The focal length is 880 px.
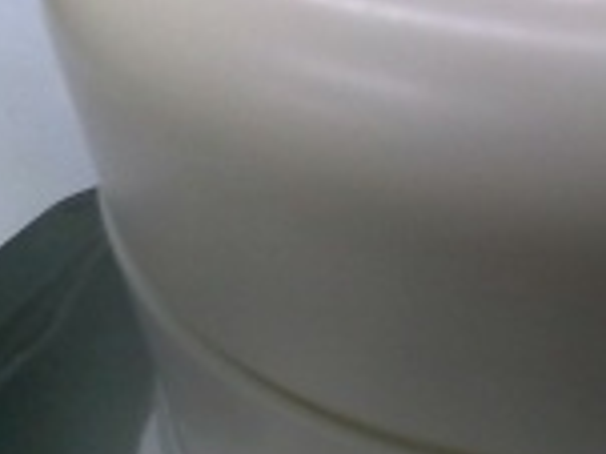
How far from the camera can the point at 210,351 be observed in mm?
69

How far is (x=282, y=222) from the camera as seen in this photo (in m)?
0.055

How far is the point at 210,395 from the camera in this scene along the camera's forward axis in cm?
7.3

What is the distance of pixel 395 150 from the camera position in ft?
0.161

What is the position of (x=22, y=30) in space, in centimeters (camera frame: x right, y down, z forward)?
(-8.6, -6.3, 29.5)

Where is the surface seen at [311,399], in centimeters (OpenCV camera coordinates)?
(0.1, 1.2, 6.4)

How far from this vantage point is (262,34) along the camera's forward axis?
5.4 cm

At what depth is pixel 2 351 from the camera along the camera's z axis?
0.070 meters

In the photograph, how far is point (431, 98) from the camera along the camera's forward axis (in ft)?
0.159

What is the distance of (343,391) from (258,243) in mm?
12

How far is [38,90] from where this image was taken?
0.265 metres

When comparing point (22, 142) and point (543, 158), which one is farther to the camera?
point (22, 142)

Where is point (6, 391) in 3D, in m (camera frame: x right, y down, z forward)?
(-0.020, 0.011, 0.068)

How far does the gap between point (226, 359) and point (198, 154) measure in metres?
0.018

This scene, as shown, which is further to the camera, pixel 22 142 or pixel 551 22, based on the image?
pixel 22 142

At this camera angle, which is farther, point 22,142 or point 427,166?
point 22,142

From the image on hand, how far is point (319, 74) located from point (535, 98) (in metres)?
0.013

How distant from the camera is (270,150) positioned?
0.174 ft

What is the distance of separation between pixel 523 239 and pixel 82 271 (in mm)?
42
